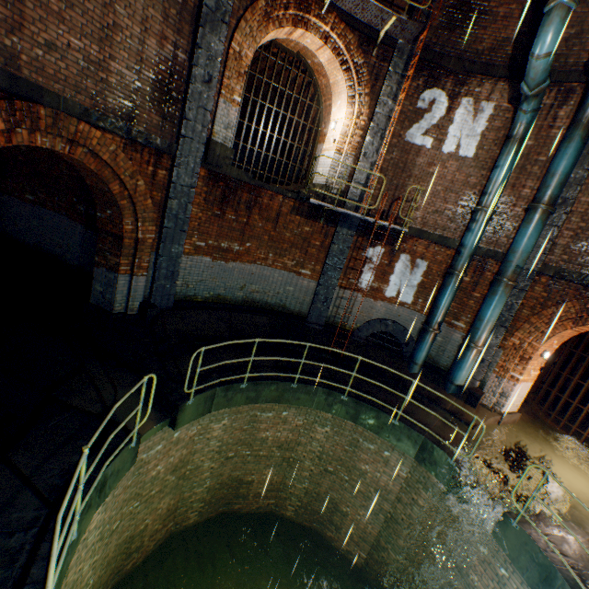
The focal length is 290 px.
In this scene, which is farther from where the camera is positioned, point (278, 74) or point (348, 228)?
point (278, 74)

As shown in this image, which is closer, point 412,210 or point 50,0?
point 50,0

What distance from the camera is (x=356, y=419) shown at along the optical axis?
813 cm

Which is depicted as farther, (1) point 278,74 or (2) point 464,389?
(1) point 278,74

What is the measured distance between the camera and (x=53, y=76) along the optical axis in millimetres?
5059

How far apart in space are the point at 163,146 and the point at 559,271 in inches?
430

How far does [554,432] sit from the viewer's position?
32.5 ft

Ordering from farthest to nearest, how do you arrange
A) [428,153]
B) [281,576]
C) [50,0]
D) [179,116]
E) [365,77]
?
[281,576]
[428,153]
[365,77]
[179,116]
[50,0]

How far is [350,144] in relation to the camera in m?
9.46

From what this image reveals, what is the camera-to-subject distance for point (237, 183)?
28.9ft

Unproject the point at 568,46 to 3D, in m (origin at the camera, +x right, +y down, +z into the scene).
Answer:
(7.43, -6.73, 7.99)

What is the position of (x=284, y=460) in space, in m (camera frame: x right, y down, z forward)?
(-0.30, 5.13, 9.10)

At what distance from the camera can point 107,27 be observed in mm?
5484

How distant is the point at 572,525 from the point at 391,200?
9.20m

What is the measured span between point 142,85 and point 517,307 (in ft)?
37.2

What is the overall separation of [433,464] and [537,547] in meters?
2.17

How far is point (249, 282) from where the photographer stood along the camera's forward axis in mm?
10203

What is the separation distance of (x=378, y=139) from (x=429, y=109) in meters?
1.80

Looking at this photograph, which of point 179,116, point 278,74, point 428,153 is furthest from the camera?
point 278,74

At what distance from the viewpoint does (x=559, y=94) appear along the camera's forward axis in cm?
818

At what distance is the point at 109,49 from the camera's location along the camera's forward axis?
5641 mm

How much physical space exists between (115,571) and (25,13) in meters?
10.9

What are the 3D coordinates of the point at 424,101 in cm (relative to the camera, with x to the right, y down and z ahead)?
(410, -607, 927)
